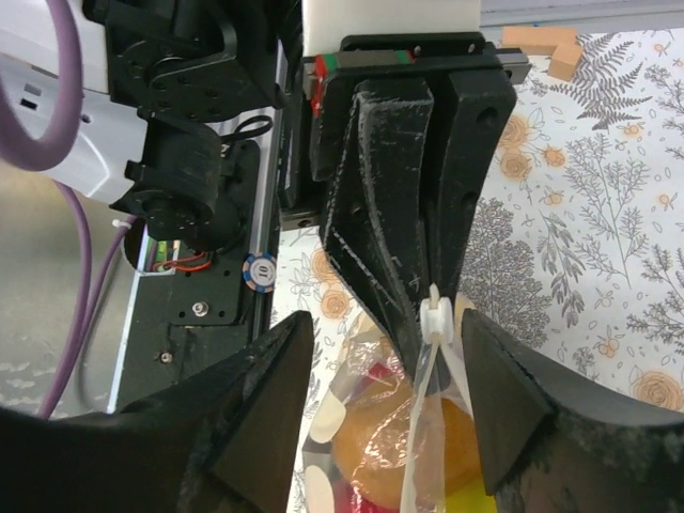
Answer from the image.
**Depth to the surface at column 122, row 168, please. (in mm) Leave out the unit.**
327

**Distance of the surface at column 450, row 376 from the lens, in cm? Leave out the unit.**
17.9

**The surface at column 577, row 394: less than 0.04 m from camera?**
no

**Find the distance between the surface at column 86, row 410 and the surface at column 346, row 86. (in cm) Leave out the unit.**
43.7

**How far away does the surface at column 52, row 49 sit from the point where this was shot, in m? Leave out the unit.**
0.230

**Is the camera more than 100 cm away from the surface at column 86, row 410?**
no

